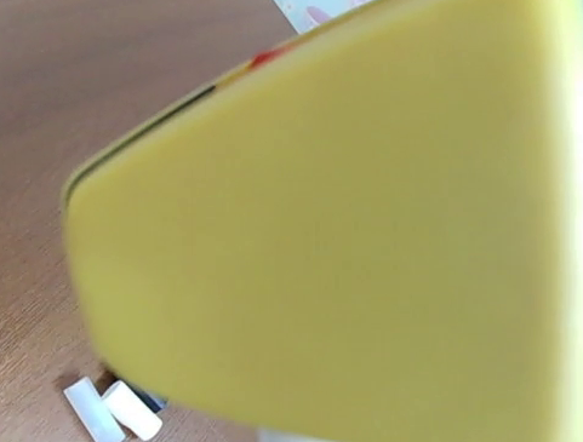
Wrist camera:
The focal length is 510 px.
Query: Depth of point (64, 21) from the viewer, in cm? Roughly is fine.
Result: around 32 cm
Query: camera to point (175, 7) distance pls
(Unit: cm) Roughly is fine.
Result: around 42 cm
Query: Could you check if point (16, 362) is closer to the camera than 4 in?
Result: no
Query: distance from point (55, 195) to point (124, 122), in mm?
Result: around 80 mm
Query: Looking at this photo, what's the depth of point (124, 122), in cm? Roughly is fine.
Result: around 33 cm
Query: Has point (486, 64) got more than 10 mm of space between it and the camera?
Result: yes
